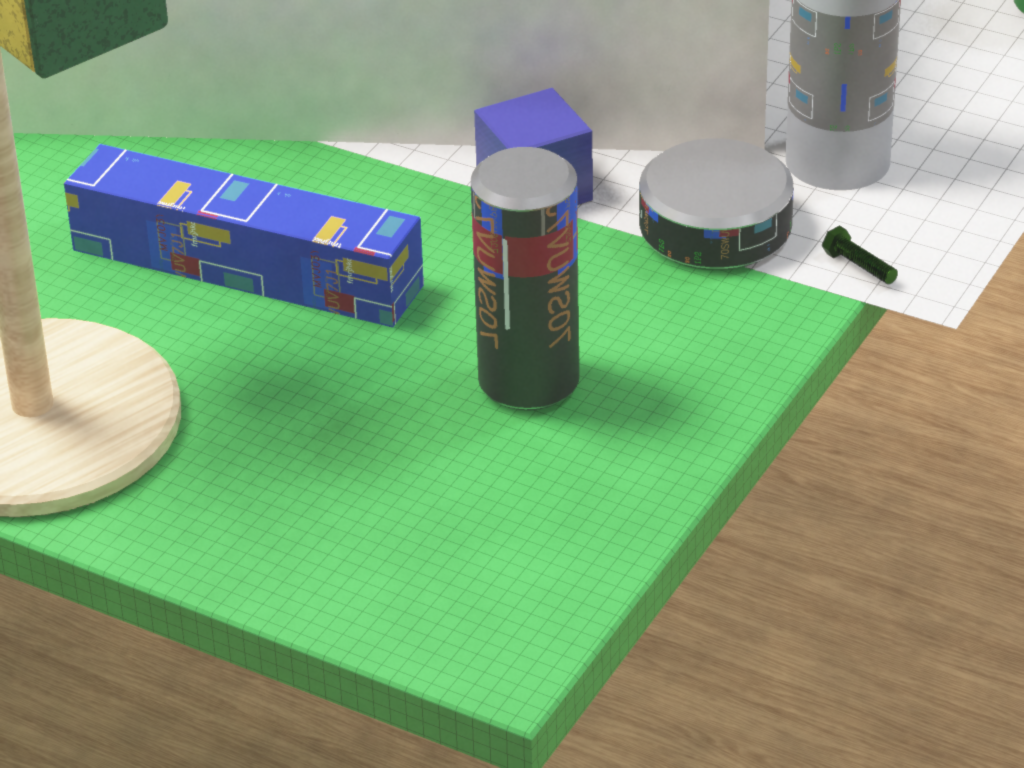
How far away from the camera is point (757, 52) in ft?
5.637

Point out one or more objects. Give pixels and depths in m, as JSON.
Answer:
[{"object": "bolt", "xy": [857, 254], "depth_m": 1.664}]

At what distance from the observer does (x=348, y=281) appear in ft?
5.356

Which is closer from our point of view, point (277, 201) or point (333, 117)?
point (277, 201)

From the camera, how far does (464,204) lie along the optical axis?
172.9 cm

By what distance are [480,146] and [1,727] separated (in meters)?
1.170

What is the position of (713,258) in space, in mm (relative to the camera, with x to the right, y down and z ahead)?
(110, -68, 1664)

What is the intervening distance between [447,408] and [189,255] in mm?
184

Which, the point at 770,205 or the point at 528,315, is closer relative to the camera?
the point at 528,315

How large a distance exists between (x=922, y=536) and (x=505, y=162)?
4.723 ft

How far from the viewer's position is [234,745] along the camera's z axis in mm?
2692

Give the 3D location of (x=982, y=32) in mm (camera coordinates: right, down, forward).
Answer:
(286, -213, 1856)

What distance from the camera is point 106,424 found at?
156.0 centimetres

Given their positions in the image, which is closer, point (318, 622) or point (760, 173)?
point (318, 622)

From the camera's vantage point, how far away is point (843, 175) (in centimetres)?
172.4

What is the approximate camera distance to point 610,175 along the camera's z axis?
1.747 m

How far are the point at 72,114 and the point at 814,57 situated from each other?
0.436 meters

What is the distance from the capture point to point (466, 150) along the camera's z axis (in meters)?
1.770
